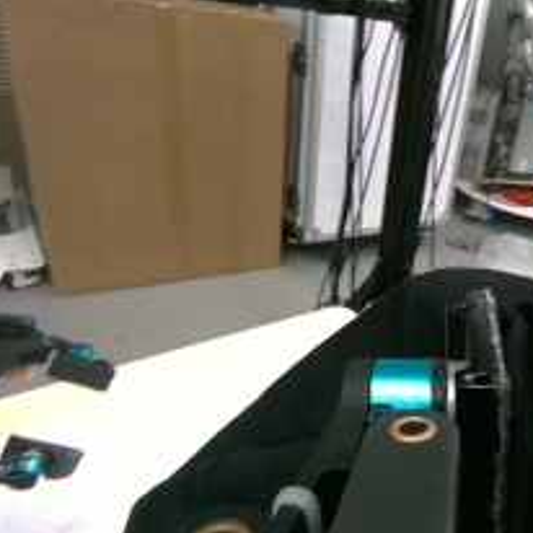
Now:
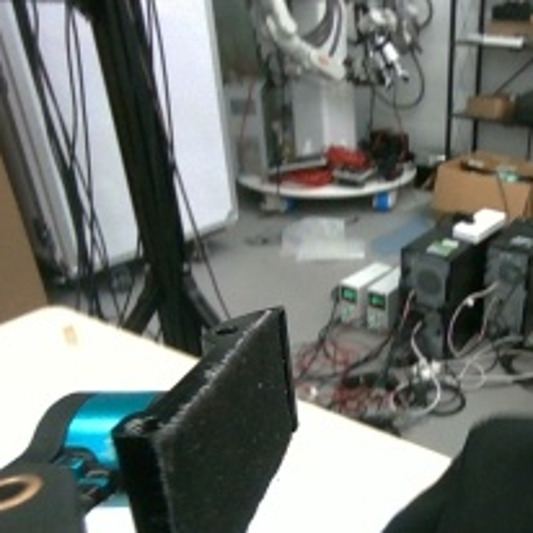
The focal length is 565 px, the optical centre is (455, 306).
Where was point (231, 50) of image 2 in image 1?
[480, 61]
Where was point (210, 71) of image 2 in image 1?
[466, 83]
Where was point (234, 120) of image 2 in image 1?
[467, 127]
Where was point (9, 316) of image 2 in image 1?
[249, 263]
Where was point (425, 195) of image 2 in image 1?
out of view
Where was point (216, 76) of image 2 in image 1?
[469, 88]
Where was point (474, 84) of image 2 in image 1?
out of view
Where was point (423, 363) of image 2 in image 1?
out of view
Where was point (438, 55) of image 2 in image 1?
out of view
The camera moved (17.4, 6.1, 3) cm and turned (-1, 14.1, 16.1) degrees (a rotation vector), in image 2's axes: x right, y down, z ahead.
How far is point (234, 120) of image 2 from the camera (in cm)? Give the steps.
In image 1: (467, 127)
Lens distortion: small
Without the rotation = (467, 127) rotated by (1, -14.1, -16.1) degrees = (273, 133)
Shift in x = 273 - 234 = 39 px
Pixels from centre = 273 - 455 = -182 px
Depth = (focal length · move right - pixels from centre · move ahead) / shift = (565 · 17.4 - (-182) · 3) / 39 = (9831 - (-546)) / 39 = 10377 / 39 = 266.1 cm
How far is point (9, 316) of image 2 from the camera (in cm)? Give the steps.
In image 1: (249, 263)
Lens distortion: too large to triangulate
Depth by eye ≈ 175.2 cm
